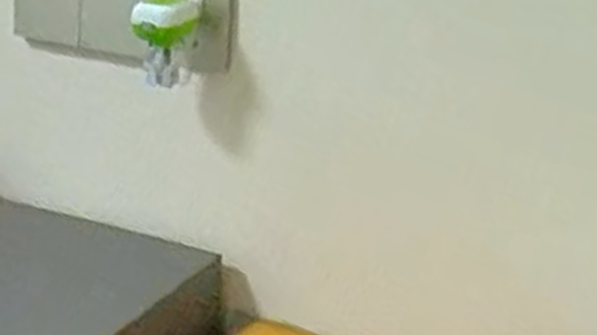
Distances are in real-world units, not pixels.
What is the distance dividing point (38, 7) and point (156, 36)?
0.195 meters

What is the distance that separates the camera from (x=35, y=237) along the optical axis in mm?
1145

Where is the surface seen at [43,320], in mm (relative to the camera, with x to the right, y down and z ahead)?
(-310, 187, 1167)

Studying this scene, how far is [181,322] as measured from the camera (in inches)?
36.85

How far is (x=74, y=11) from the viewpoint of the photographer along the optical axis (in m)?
1.008

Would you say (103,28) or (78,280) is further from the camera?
(78,280)

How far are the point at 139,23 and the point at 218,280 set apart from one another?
0.281 meters

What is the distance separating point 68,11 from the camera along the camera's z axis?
3.312 ft

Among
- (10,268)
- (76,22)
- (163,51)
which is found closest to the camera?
(163,51)

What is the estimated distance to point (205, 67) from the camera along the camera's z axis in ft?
3.176

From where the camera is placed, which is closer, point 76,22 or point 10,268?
point 76,22

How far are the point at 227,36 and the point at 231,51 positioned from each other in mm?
16

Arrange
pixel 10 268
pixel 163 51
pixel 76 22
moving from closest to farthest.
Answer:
pixel 163 51 < pixel 76 22 < pixel 10 268

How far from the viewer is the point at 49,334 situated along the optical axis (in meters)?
1.171

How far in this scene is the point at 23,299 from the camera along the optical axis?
1.157m

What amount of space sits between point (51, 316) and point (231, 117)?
0.373 meters

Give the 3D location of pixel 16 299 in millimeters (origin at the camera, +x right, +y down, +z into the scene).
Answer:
(-339, 159, 1153)

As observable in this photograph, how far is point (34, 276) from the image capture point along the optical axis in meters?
1.157

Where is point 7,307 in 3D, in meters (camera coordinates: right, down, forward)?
(-0.349, 0.168, 1.149)

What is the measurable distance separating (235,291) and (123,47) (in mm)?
285

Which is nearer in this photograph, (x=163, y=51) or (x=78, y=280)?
(x=163, y=51)

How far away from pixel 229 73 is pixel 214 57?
3.1 centimetres

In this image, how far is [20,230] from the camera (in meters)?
1.136
